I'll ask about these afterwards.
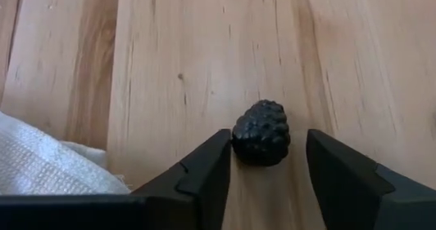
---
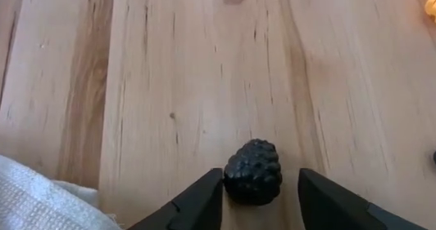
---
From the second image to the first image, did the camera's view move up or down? Down
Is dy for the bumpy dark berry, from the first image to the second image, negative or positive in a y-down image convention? Positive
